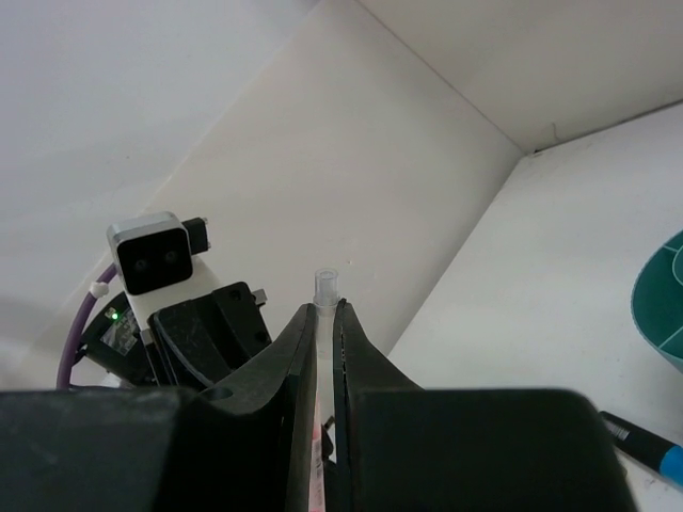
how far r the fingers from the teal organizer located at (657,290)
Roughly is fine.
~33 centimetres

